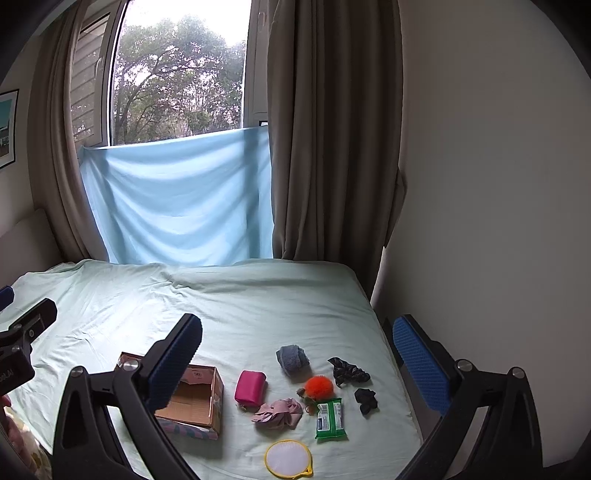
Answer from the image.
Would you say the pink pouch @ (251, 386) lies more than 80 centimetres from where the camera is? no
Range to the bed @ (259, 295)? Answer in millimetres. roughly 863 millimetres
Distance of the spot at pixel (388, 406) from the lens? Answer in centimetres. roughly 47.7 centimetres
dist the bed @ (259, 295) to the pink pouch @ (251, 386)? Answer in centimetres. roughly 39.6 centimetres
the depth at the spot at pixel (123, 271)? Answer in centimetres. roughly 92.7 centimetres
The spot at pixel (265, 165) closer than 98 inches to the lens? yes
